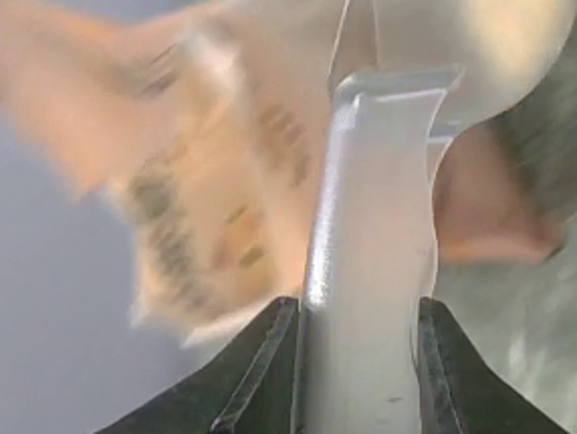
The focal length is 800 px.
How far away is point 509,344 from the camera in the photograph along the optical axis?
0.395 meters

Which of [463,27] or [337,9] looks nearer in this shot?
[463,27]

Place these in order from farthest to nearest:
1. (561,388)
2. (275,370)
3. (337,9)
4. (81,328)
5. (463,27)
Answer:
(81,328), (337,9), (561,388), (463,27), (275,370)

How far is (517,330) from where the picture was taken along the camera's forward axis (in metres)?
0.390

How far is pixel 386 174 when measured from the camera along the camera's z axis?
150 millimetres

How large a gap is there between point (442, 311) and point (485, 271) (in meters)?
0.291

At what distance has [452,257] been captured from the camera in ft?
1.296

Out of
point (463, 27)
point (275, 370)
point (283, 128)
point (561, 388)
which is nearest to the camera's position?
point (275, 370)

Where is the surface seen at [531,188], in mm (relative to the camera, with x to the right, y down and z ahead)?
(120, -14, 382)

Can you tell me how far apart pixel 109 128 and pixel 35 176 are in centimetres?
55.1

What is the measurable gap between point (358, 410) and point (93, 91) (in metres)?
0.225

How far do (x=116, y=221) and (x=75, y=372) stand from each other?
161mm

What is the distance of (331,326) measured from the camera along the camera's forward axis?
142 mm

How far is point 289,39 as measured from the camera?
0.353 m

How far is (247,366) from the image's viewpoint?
10.8 cm

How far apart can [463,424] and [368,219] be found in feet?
0.215

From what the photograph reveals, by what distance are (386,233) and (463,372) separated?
0.046 meters

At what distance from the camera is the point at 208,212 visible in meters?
0.415

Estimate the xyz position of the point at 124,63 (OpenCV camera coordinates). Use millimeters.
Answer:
(-67, -63, 336)

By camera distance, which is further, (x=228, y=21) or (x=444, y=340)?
(x=228, y=21)

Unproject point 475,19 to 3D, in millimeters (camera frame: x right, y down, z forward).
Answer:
(38, -41, 160)

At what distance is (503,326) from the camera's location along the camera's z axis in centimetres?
40.0
